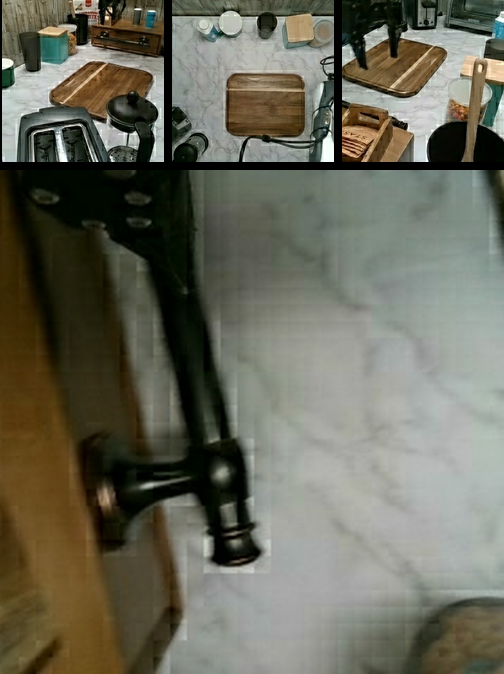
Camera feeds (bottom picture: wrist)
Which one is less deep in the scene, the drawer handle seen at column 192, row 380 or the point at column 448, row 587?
The drawer handle seen at column 192, row 380 is in front.
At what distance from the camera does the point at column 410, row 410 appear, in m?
Estimated at 0.358 m.
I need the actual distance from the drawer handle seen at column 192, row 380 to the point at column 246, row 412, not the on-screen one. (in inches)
That's roughly 3.4 in.
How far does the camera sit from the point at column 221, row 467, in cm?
Maybe 28.1 cm.
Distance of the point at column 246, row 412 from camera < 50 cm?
Yes.
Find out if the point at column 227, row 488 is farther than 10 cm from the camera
Yes.
